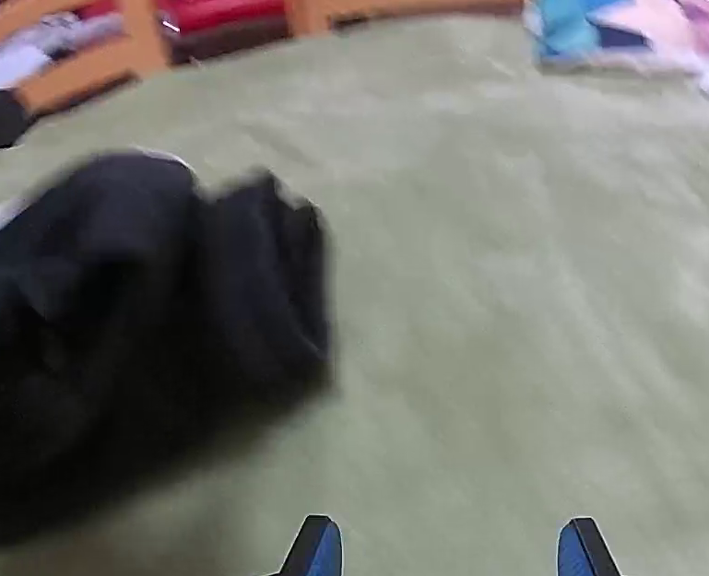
The depth gap between point 215,311 and the farther point 310,125 is 32.7 cm.
The distance from the camera to point 55,264 comes out to 24.6 cm.
The photo places point 29,429 at a depth of 22.4 cm.
Measured in 3D, the distance from point 416,385 to point 310,125 is 39.5 cm.
Measured from the camera, point 416,385 is 27.0 cm away.
Point 405,318 has a depth from the camera of 31.2 cm.
Point 636,111 lies at roughly 53.5 cm from the camera.
